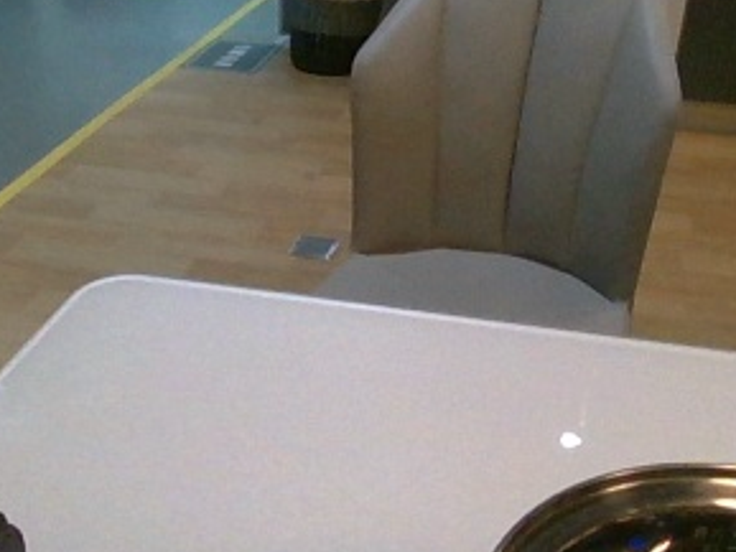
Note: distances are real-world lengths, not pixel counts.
The distance from the point at <635, 87> to the point at <622, 258> is 0.8 feet.
Comparing the point at <508, 146> and the point at <70, 492>, the smaller distance from the camera belongs to the point at <70, 492>.
The straight-line distance between the point at <70, 492> and the point at <362, 100> is 3.3 feet.
Of the point at <390, 433> and the point at <378, 113>, the camera is farther from the point at <378, 113>.
The depth at the point at <635, 87> is 4.7 feet.
From where the picture was taken, the point at <362, 100> is about 5.1 feet away.
